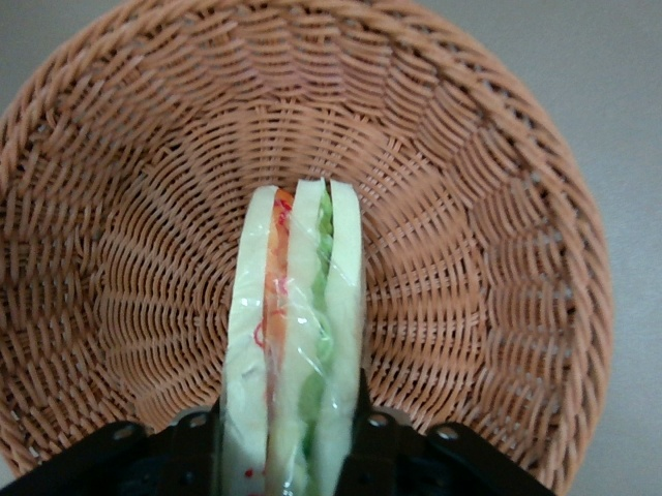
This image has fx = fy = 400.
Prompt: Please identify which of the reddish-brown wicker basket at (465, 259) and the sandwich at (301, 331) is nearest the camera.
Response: the sandwich

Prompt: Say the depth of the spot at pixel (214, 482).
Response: around 93 millimetres

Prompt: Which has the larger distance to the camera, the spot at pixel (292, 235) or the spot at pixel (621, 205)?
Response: the spot at pixel (621, 205)

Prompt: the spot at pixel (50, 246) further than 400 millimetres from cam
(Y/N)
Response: N

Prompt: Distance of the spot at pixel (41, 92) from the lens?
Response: around 175 millimetres

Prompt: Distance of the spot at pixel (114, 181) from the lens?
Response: around 220 millimetres

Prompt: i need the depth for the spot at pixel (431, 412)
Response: around 206 millimetres

